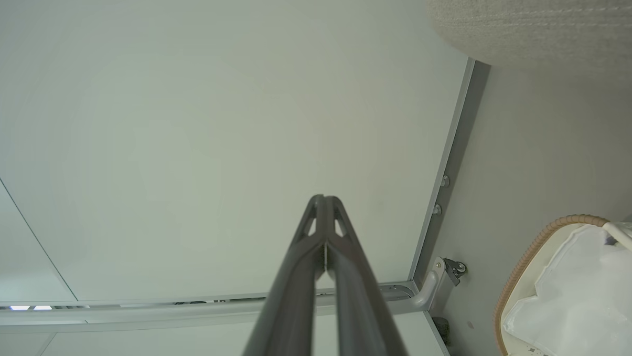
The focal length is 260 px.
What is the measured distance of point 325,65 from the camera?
0.566m

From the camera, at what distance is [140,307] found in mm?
788

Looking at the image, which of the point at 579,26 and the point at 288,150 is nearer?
the point at 579,26

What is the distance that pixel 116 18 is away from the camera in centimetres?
47.7

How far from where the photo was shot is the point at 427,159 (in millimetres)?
699

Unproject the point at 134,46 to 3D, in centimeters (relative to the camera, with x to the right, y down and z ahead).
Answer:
(-36.3, -26.1, 50.2)

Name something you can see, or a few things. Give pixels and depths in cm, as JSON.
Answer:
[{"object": "basket", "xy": [526, 265], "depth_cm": 37.3}]

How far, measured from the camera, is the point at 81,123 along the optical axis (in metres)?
0.547

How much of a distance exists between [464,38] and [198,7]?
482 millimetres

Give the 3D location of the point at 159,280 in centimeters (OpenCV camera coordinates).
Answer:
(-49.6, 32.6, 80.0)

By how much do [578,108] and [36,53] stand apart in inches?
39.77

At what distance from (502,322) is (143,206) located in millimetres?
822

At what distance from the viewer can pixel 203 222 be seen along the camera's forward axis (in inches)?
27.98

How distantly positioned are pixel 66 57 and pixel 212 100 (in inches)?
11.28

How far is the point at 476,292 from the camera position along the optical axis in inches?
26.61

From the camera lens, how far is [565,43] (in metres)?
0.161

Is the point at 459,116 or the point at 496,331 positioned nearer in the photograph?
the point at 496,331

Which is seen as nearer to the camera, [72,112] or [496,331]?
[496,331]
